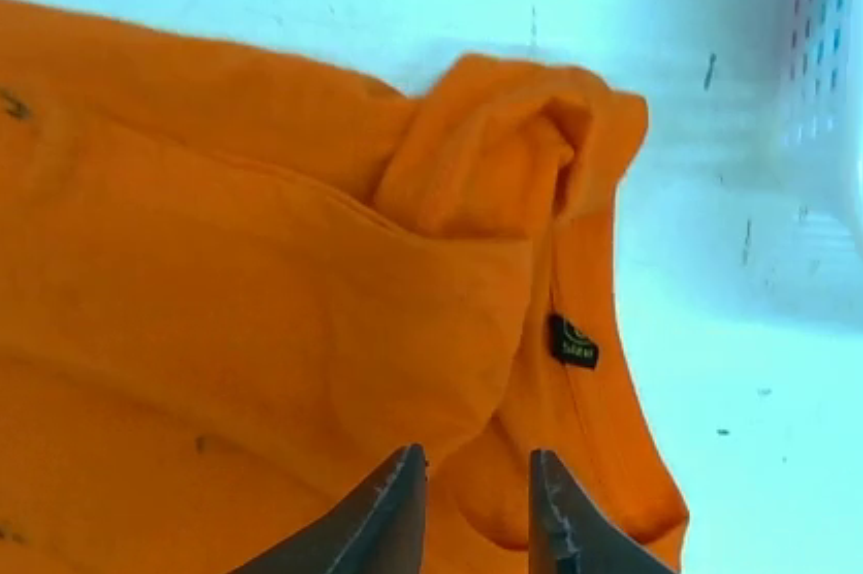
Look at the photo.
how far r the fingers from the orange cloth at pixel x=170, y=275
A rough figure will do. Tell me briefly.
The distance from the fingertips to the orange cloth at pixel x=170, y=275 is 15 cm.

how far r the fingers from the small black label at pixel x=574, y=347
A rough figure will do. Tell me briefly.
The distance from the fingertips to the small black label at pixel x=574, y=347 is 13 cm.

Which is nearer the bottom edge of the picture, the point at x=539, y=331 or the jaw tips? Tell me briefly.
The jaw tips are closer to the bottom edge than the point at x=539, y=331.

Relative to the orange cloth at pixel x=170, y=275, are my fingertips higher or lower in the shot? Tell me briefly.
The fingertips are lower in the shot.

